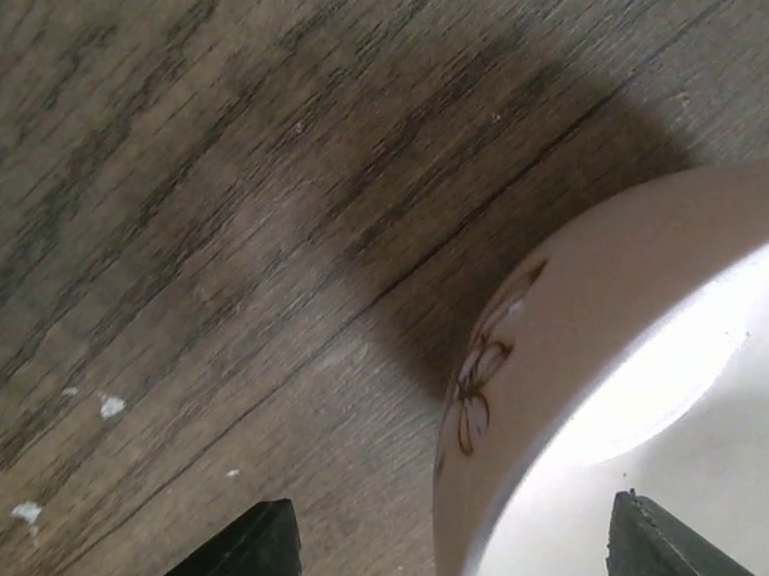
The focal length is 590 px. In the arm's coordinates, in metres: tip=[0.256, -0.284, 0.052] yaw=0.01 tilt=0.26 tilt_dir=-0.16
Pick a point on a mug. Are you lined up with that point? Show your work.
Mug: pixel (704, 349)
Where the gripper would land: (454, 533)
Error right in the picture ≈ 0.072 m
Error up in the picture ≈ 0.003 m
Picture right, in the arm's axes = (cos(yaw), sin(yaw)) = (cos(0.01), sin(0.01)) = (1.000, 0.010)
Picture up, in the arm's axes = (-sin(yaw), cos(yaw)) = (-0.010, 1.000)
Move = error right · picture right + error up · picture up = 0.072 · (1.000, 0.010) + 0.003 · (-0.010, 1.000) = (0.072, 0.004) m
Target = tip + move = (0.256, -0.284) + (0.072, 0.004) = (0.328, -0.280) m
Length of the move = √(0.072² + 0.004²) = 0.072 m
Lined up (within 0.02 m)? 0.072 ≥ 0.02, so no
